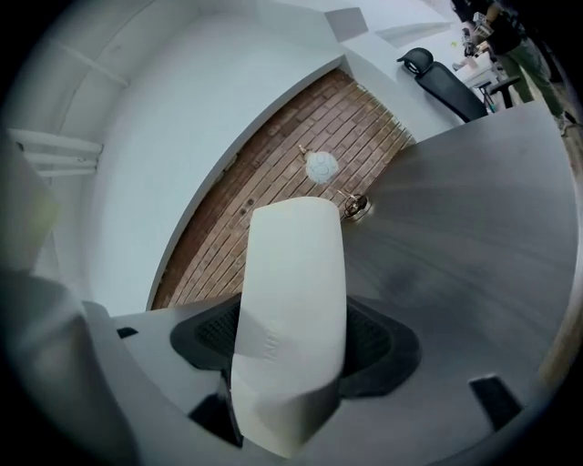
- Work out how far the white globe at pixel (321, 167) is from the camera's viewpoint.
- Around 485 mm.
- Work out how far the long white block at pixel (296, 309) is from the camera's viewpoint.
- Around 62 mm.
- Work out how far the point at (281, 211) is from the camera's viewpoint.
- Around 89 mm.
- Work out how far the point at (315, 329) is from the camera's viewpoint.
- Around 57 mm.
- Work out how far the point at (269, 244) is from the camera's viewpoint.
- Around 82 mm.
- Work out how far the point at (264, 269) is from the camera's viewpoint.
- Around 77 mm.
